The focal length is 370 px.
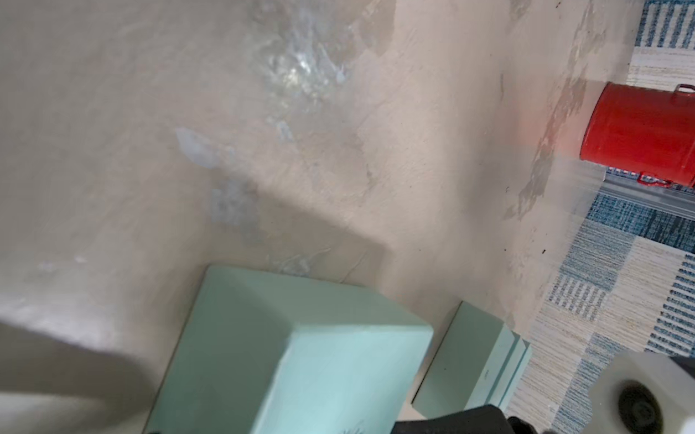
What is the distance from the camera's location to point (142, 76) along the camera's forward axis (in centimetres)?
7.6

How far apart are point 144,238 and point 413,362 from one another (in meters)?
0.096

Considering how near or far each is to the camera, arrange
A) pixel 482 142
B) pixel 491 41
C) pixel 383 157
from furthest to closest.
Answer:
pixel 482 142
pixel 491 41
pixel 383 157

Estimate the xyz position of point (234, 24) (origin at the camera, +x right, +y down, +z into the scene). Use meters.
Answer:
(-0.026, -0.041, 0.087)

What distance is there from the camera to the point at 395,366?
124 millimetres

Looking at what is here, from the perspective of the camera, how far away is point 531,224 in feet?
1.269

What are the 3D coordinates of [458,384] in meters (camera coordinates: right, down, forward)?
(0.084, 0.118, 0.272)

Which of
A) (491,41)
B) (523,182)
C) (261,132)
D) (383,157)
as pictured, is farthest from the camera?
(523,182)

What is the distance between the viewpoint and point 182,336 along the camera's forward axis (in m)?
0.100

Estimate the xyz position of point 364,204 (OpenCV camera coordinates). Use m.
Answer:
(0.007, -0.004, 0.147)

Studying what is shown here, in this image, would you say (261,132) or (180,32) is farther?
(261,132)

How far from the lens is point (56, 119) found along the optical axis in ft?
0.221

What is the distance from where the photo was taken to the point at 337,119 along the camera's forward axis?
122 mm

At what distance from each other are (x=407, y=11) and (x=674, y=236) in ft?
2.827

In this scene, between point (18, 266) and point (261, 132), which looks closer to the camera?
point (18, 266)

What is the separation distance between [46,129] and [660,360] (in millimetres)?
188

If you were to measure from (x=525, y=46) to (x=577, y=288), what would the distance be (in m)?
0.697

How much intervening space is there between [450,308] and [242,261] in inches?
8.14

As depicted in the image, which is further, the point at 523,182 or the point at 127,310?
the point at 523,182

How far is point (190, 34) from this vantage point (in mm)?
80

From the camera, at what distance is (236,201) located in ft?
0.333

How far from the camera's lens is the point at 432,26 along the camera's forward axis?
145mm

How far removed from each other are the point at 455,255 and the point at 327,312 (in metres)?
0.163
